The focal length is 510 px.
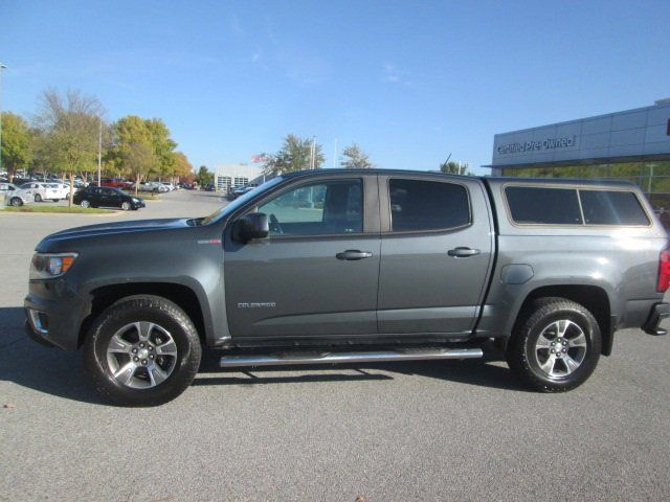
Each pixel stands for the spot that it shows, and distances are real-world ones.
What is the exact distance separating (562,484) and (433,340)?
5.29ft

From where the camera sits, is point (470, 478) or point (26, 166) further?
point (26, 166)

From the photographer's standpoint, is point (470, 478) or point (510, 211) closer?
point (470, 478)

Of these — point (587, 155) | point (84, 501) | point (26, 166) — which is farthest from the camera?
point (26, 166)

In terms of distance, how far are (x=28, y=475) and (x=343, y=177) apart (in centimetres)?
304

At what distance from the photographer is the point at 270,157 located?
56469 mm

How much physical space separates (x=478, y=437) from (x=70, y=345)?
3158 mm

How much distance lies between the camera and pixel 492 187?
458 centimetres

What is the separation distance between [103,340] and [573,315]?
3.90m

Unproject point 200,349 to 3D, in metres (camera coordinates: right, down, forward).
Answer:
(-1.07, 0.79, 4.05)

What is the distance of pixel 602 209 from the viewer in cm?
468

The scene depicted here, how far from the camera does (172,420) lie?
3.76 meters

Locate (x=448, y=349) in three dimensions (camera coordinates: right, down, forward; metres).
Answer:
(0.99, 0.86, 4.43)

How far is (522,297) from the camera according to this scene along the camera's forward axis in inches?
172

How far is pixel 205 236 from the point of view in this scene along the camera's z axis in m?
4.05

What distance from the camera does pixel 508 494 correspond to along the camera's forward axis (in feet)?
9.69

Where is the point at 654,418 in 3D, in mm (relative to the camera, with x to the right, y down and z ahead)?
(2508, 1317, 3990)

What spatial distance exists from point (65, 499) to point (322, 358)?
78.6 inches

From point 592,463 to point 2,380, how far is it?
4678mm

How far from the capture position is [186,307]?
169 inches

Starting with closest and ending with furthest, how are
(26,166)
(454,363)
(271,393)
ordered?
1. (271,393)
2. (454,363)
3. (26,166)

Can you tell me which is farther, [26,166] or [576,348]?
[26,166]

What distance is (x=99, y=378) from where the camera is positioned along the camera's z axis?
3912mm
